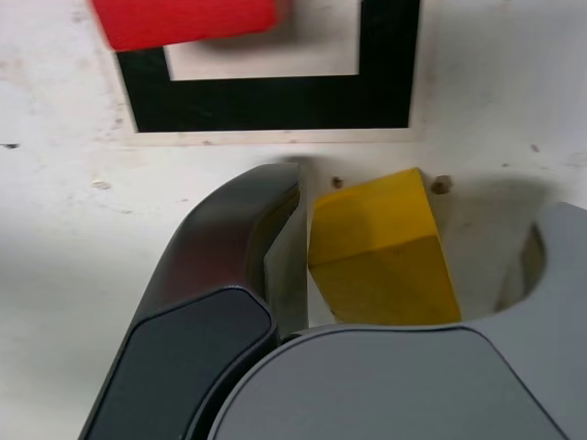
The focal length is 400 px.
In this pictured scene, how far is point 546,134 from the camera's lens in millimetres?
131

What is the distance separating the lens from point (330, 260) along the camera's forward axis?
117 millimetres

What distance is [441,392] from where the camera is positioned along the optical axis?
0.054m

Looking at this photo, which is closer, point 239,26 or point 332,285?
point 239,26

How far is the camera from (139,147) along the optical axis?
5.99 inches

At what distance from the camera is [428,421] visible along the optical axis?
51mm

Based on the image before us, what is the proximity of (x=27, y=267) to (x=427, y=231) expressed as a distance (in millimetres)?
193

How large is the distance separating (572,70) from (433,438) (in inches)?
4.72

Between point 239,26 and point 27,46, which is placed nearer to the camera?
point 239,26

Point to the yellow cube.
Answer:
[377, 250]

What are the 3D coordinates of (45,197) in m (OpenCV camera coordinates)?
(-0.107, -0.010, 0.171)

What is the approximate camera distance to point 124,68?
0.438 ft

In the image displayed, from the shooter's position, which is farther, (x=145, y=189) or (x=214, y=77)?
(x=145, y=189)

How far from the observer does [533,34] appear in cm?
11.5

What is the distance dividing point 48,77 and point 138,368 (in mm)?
123

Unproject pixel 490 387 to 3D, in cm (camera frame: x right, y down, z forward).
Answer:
(2.7, 2.3, 5.4)

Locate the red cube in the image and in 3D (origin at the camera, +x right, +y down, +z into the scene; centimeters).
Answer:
(181, 8), at (-2.4, -4.4, 8.4)

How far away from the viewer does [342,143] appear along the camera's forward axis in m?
0.141

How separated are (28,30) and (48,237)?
3.64 inches
